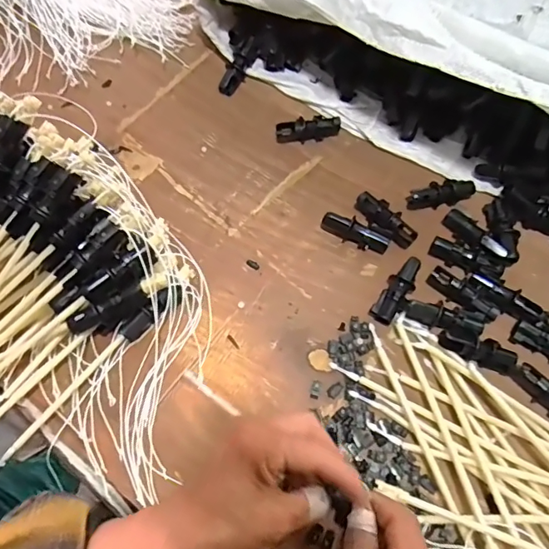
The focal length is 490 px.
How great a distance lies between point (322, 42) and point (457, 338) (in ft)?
1.102

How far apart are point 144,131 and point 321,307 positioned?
273 millimetres

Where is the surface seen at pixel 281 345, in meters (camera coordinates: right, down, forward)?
(0.006, 0.064, 0.439)

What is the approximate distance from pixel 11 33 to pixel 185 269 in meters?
0.369

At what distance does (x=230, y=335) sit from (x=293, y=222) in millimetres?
130

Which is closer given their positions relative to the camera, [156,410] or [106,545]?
[106,545]

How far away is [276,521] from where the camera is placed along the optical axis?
271mm

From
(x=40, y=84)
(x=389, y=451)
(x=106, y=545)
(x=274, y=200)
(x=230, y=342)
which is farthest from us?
(x=40, y=84)

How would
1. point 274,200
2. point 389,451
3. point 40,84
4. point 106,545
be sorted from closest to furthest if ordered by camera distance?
point 106,545 < point 389,451 < point 274,200 < point 40,84

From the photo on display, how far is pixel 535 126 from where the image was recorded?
18.69 inches

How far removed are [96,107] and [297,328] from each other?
32.6 cm

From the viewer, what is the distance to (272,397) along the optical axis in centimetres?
41.9

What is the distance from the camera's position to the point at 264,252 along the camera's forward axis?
475 millimetres

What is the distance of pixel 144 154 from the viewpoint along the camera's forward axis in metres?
0.517

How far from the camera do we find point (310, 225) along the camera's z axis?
486 mm

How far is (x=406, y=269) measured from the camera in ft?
1.472

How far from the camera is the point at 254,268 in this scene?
469mm

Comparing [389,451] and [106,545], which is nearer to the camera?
[106,545]

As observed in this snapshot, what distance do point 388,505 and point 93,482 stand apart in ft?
0.745

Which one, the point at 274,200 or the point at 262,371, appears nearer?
the point at 262,371

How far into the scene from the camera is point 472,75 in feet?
1.276

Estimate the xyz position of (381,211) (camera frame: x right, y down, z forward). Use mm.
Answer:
(104, -61, 474)

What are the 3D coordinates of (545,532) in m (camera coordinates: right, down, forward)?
(0.206, 0.196, 0.372)
